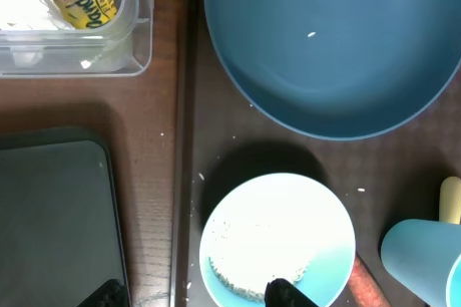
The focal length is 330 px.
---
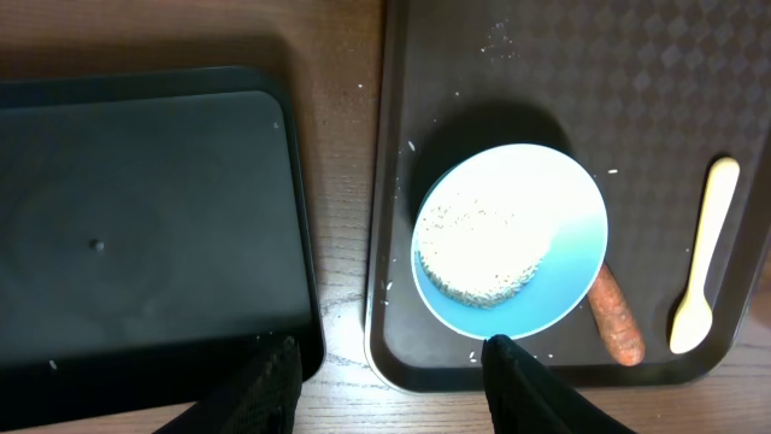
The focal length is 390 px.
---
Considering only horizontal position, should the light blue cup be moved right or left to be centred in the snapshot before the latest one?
left

